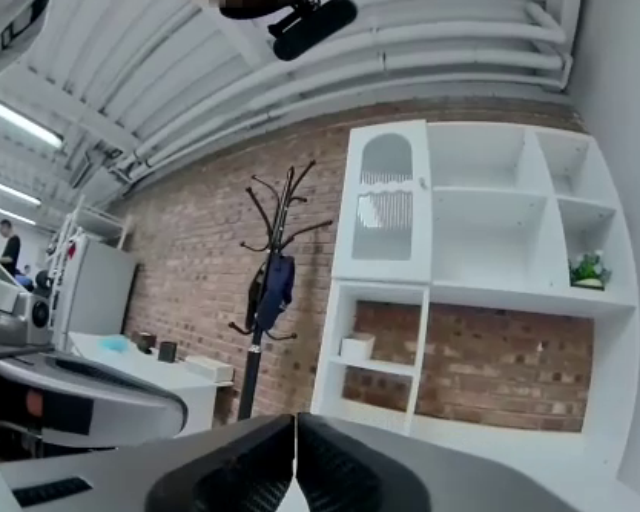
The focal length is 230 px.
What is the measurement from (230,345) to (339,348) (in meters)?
0.708

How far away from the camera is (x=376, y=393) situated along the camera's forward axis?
833 millimetres

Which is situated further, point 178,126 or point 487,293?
point 178,126

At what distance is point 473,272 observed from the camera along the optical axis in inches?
32.92

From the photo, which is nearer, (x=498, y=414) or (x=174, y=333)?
(x=498, y=414)

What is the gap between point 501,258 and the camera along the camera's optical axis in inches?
32.01

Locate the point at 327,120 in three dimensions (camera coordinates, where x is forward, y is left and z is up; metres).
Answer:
(1.546, -0.066, 0.939)

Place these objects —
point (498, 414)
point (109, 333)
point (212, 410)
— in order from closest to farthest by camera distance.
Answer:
point (498, 414)
point (212, 410)
point (109, 333)

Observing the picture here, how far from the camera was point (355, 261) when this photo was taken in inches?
29.00

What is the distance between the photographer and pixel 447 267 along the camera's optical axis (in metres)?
0.876

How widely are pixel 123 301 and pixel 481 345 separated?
2660 mm

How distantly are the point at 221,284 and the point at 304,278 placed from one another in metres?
0.560

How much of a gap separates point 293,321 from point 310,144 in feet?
3.706

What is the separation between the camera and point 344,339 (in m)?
0.774

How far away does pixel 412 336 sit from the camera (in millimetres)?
875

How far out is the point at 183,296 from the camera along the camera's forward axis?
1.435 metres

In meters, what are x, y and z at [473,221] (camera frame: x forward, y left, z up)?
(0.869, -0.612, 0.154)

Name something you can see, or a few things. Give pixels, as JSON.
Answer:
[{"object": "coat rack", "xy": [249, 382]}]
